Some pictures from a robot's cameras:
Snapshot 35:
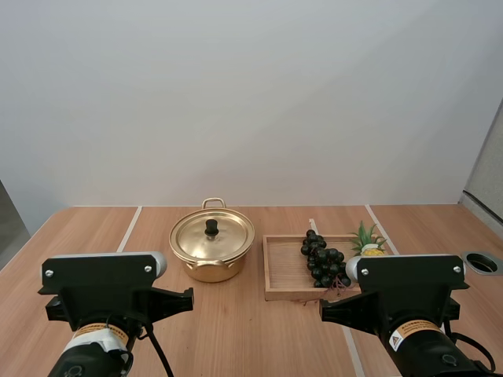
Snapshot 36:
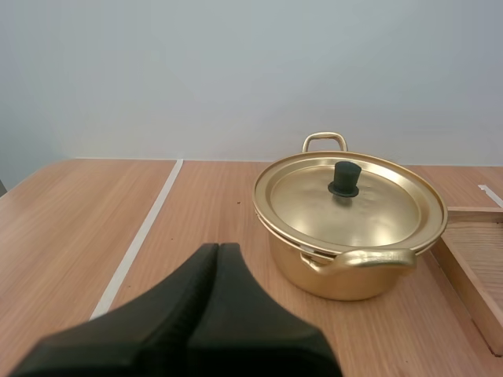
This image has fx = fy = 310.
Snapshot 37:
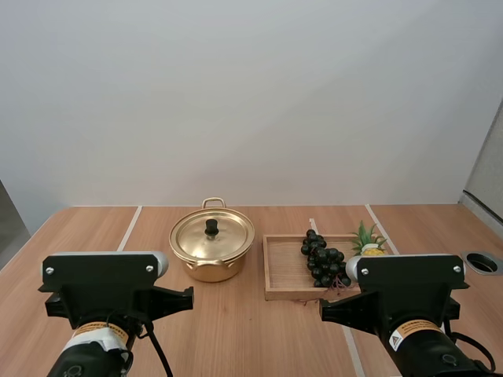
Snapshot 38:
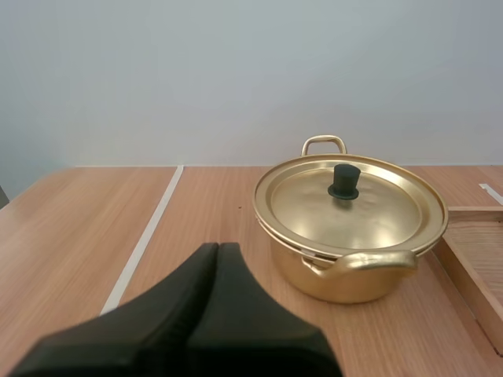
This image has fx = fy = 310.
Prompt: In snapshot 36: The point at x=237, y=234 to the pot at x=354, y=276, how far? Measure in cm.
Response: Best guess: 15.1 centimetres.

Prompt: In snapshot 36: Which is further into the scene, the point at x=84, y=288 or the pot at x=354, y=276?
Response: Farther: the point at x=84, y=288

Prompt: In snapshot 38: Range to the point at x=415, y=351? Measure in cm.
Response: Close to 22.9 centimetres.

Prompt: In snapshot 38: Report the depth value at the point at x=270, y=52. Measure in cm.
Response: 41.1 centimetres, roughly.

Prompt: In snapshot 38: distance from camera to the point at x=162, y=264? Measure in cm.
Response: Looks like 31.5 centimetres.

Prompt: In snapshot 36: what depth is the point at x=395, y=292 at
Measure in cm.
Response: Maybe 27.8 centimetres.

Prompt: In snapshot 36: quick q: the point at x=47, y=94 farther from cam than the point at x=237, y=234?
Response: Yes.

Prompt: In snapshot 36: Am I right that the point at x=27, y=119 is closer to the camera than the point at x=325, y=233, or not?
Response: No.

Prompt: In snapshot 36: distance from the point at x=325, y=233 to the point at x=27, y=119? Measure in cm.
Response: Around 50.3 centimetres, point to point.

